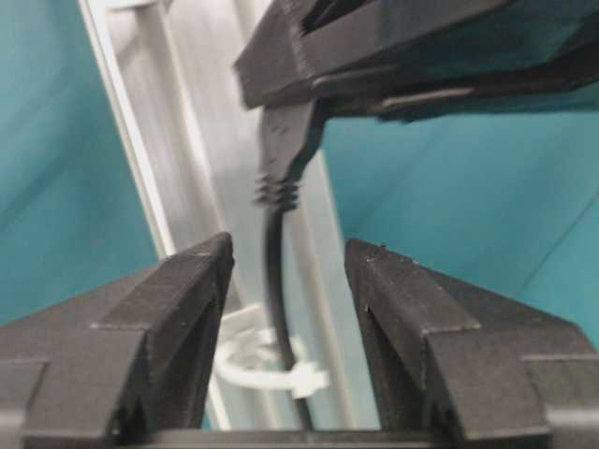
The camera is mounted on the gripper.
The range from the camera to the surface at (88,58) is 19.7 cm.
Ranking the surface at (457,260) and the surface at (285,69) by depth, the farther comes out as the surface at (457,260).
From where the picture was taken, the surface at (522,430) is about 7.8 cm away.
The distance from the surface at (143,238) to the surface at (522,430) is 16.3 cm.
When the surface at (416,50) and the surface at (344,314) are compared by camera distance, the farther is the surface at (344,314).
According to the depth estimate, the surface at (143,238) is 21.6 cm from the camera.
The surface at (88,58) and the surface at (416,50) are 13.4 cm apart.
